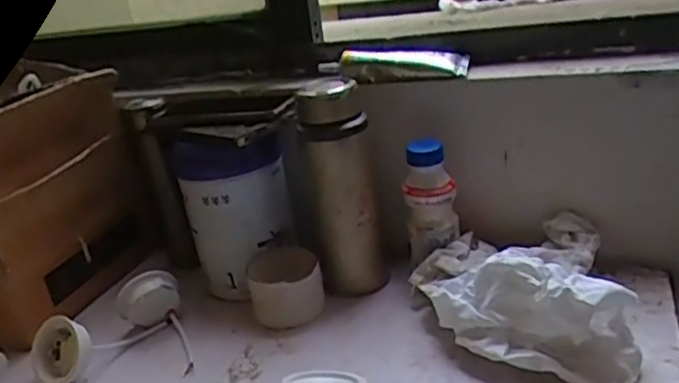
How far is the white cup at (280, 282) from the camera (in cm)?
72.6
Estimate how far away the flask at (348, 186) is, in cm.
73.4
